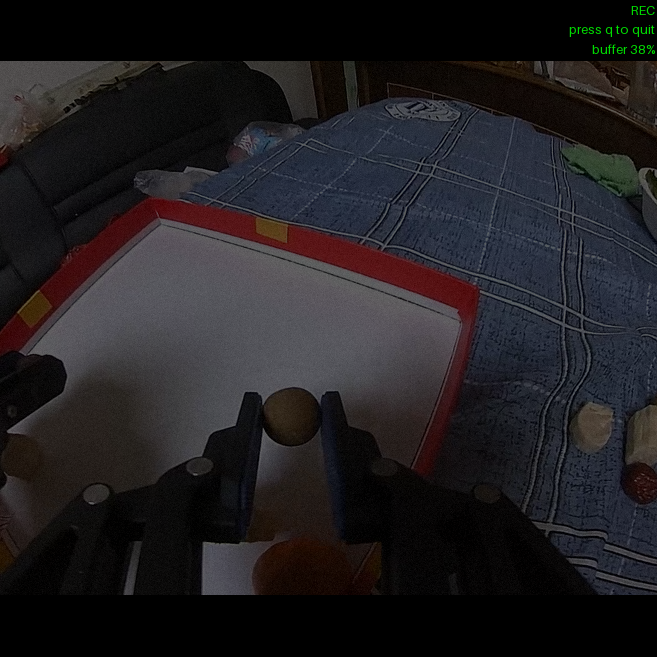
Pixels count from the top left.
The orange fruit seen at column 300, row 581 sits 8.2 centimetres from the camera.
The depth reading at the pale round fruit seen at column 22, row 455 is 10.8 centimetres.
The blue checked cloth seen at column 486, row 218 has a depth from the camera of 24.3 centimetres.
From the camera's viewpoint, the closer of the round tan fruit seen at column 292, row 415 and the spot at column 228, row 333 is the round tan fruit seen at column 292, row 415.
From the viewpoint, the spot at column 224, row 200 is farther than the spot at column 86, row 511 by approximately 22.8 centimetres.
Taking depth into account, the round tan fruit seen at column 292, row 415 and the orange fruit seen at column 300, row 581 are 5.4 centimetres apart.
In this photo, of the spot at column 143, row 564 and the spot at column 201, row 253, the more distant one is the spot at column 201, row 253.
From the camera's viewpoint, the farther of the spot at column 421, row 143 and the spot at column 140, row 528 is the spot at column 421, row 143.
